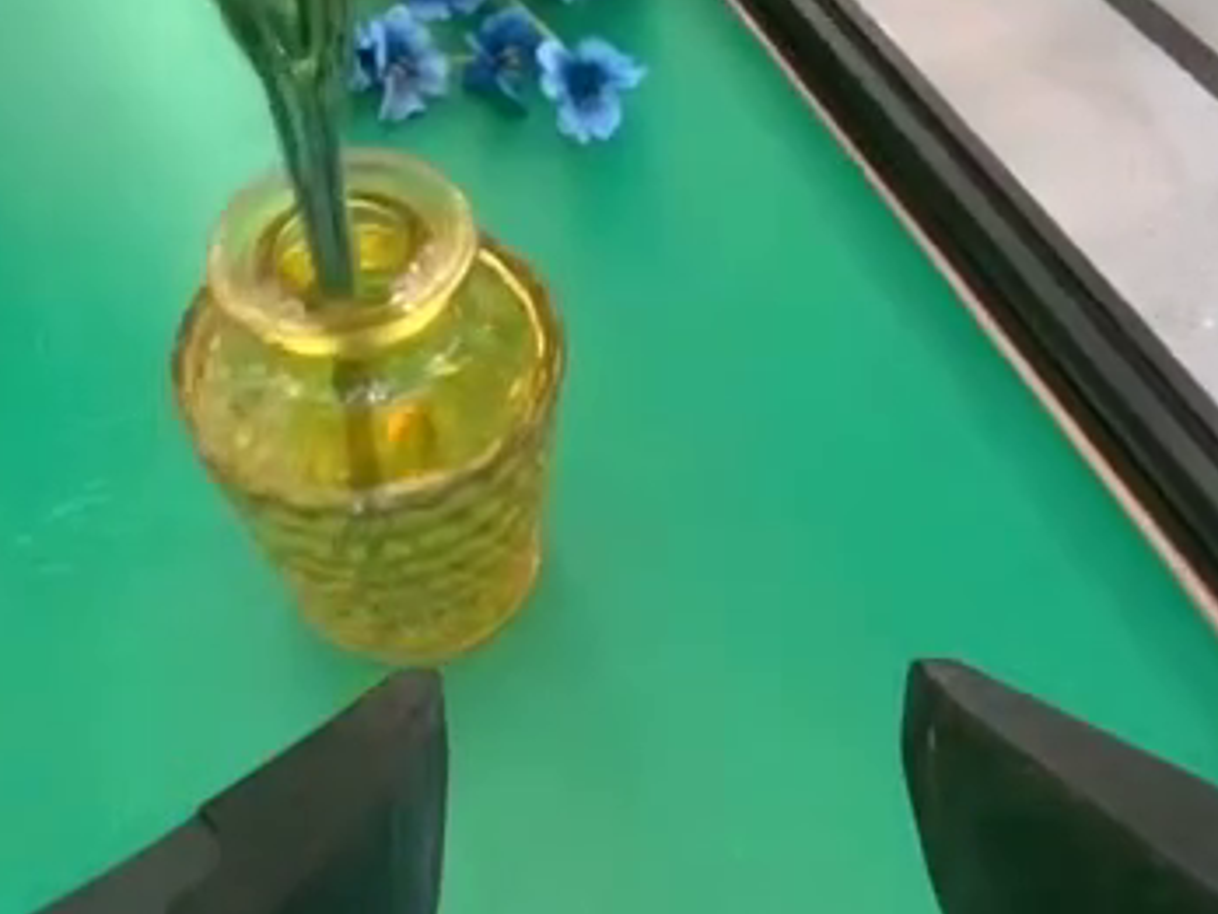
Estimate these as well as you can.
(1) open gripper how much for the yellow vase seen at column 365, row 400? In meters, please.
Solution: Approximately 0.067 meters.
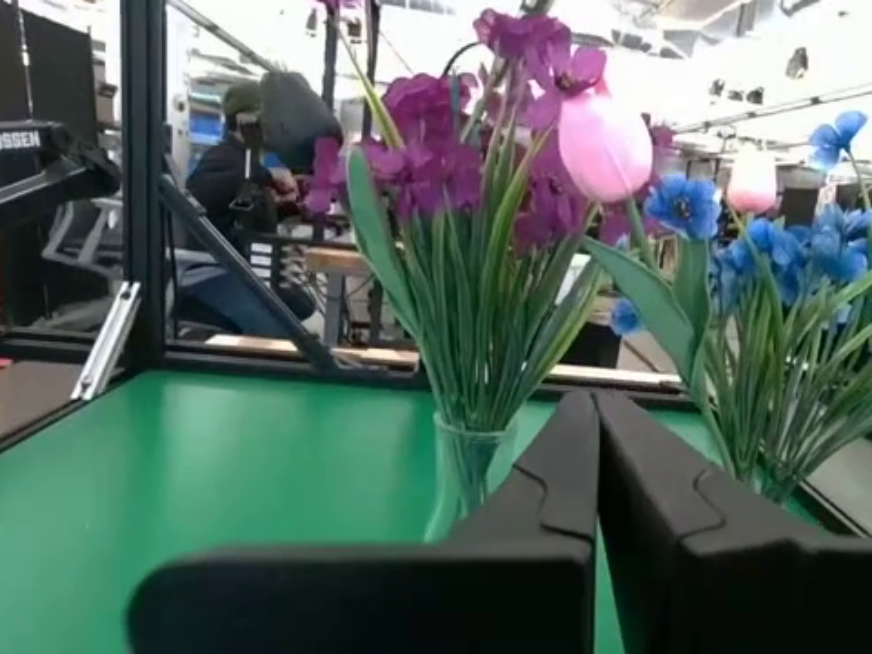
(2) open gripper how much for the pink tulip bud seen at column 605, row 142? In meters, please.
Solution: Approximately 0.035 meters.
